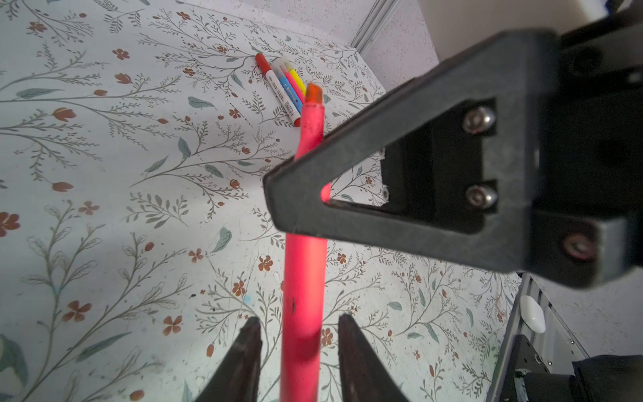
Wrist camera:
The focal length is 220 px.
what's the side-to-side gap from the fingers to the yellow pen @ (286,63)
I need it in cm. That's 2.4 centimeters left.
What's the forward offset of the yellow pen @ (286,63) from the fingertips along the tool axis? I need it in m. Still 0.431 meters.
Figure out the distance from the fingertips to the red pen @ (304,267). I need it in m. About 0.030 meters from the red pen @ (304,267).
